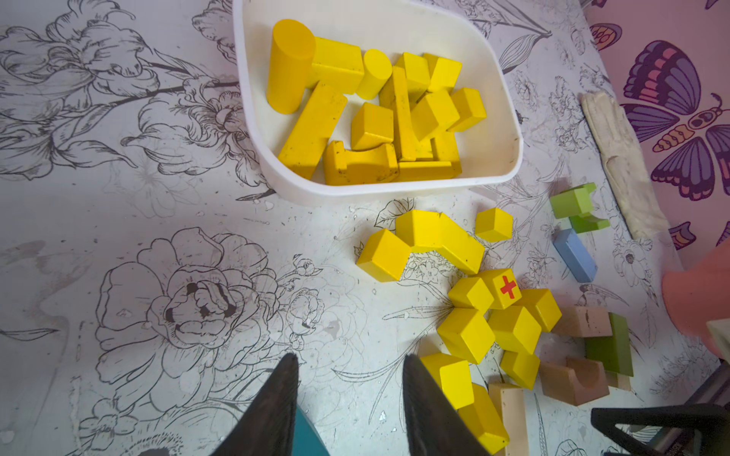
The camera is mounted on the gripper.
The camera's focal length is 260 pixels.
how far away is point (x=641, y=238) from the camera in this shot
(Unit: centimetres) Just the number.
41.3

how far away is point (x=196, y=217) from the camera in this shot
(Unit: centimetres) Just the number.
18.4

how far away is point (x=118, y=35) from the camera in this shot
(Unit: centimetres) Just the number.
19.2

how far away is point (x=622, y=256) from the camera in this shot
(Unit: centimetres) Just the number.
38.2

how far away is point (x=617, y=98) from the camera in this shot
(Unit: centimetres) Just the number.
53.4

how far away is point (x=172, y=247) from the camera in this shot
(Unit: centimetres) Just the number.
17.5

